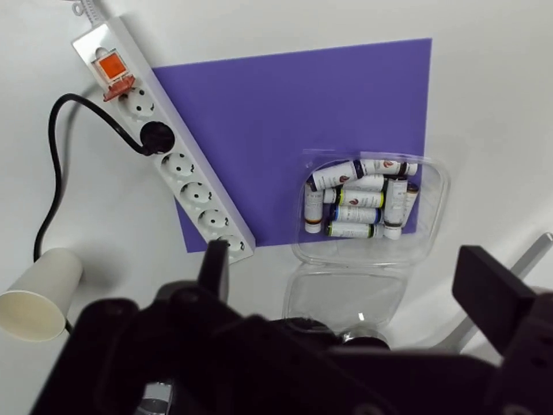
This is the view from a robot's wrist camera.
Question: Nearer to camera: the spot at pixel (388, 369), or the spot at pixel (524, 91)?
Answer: the spot at pixel (388, 369)

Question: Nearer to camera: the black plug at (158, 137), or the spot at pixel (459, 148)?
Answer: the black plug at (158, 137)

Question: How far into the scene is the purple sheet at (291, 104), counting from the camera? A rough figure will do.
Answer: 51 cm

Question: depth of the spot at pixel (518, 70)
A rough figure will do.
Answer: 50 cm

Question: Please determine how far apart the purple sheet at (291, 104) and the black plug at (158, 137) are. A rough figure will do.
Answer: 16 cm

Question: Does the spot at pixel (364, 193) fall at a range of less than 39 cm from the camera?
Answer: nope

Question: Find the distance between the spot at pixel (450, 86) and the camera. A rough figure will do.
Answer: 51 cm

